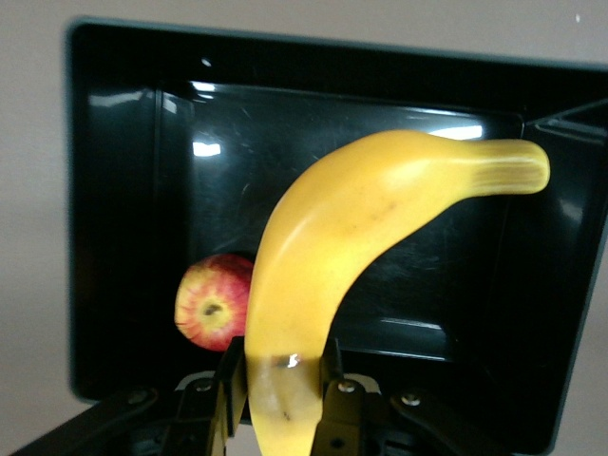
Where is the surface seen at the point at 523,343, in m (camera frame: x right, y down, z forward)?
(0.157, 0.081, 0.264)

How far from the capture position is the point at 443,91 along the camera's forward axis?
0.848 feet

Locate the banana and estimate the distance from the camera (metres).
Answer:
(361,209), 0.127 metres

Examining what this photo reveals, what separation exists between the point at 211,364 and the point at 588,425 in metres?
0.347

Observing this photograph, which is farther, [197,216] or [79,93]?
[197,216]

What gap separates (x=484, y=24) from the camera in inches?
11.11

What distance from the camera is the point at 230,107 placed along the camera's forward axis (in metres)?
0.302

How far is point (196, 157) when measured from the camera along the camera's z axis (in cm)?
31.1

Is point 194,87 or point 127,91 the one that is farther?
point 194,87

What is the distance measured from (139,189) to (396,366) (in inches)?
10.18

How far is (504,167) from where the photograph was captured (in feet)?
0.420

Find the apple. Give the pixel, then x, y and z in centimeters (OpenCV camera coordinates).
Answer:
[214, 314], at (-6.8, 6.1, 26.9)

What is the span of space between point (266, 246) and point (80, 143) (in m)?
0.157

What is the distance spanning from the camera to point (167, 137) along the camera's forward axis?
30.1cm

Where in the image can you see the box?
(124, 190)

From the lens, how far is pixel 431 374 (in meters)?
0.314

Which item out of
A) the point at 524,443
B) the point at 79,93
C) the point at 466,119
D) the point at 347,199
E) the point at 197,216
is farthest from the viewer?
the point at 197,216

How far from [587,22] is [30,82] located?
1.475 ft

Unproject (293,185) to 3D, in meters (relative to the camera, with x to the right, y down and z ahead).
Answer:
(-0.005, -0.017, 0.136)

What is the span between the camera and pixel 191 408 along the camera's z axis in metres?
0.105
